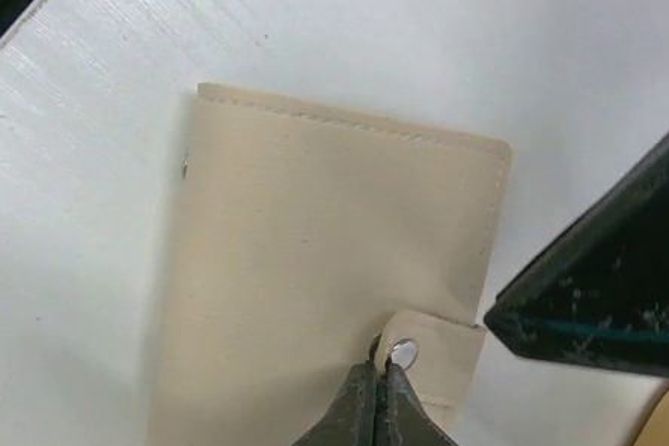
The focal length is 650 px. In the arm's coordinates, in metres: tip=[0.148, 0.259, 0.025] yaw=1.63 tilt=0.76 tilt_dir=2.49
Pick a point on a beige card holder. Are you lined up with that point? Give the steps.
Beige card holder: pixel (339, 202)
Where the gripper would land if lowered straight down: (333, 344)
Offset right in the image ≈ -0.004 m
Offset up in the image ≈ 0.039 m
Image right, in the arm's axes = (cos(yaw), sin(yaw)) = (cos(1.63), sin(1.63)) = (-0.059, 0.998)
Image up, in the arm's axes = (-sin(yaw), cos(yaw)) = (-0.998, -0.059)
Move = offset right · image right + offset up · image up = -0.004 · (-0.059, 0.998) + 0.039 · (-0.998, -0.059) = (-0.039, -0.006) m
New position = tip + move = (0.148, 0.259) + (-0.039, -0.006) = (0.109, 0.253) m
Length of the move = √((-0.039)² + (-0.006)²) = 0.039 m
Lined up (within 0.02 m)? 0.039 ≥ 0.02, so no
